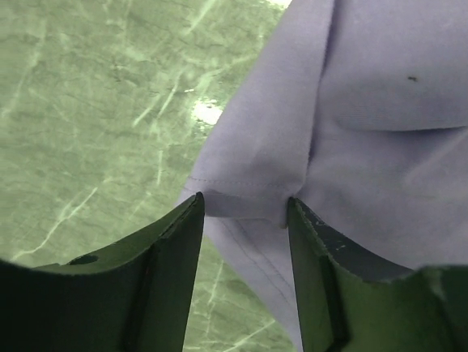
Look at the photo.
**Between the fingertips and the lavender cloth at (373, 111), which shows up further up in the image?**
the lavender cloth at (373, 111)

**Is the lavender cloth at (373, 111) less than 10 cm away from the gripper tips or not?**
yes

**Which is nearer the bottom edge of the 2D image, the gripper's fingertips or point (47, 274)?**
point (47, 274)

